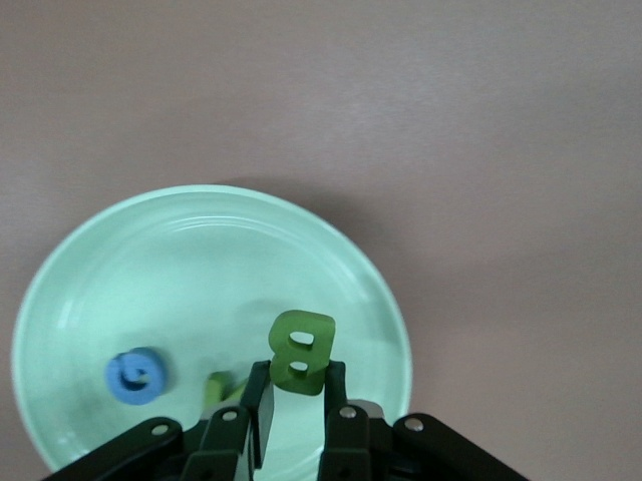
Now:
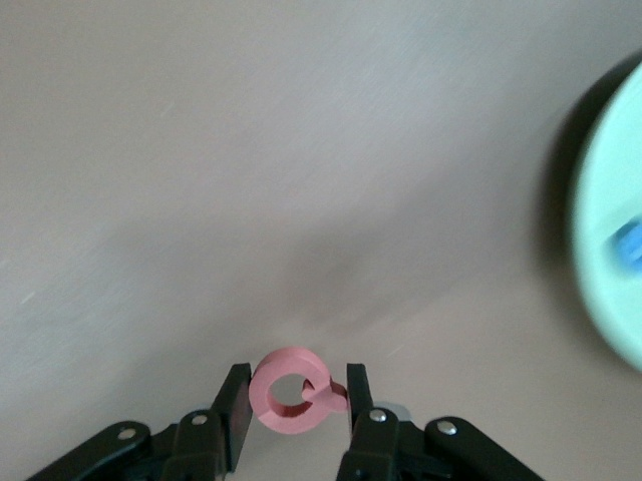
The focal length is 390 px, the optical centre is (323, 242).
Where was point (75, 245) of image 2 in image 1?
out of view
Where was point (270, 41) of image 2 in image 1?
out of view
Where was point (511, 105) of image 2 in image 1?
[34, 202]
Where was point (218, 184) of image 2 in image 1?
out of view
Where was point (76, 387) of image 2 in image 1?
out of view
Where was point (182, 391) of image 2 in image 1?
out of view
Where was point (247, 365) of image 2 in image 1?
on the gripper
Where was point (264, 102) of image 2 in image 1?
out of view
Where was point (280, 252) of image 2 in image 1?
out of view
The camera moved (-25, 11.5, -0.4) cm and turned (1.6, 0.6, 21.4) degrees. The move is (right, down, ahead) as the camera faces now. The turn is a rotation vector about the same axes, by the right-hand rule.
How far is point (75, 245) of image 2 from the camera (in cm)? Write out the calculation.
Match in image 1: out of view, so can't triangulate
Depth by eye ≈ 19.4 cm
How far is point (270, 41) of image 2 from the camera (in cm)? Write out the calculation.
Match in image 1: out of view, so can't triangulate
Depth by eye ≈ 19.0 cm
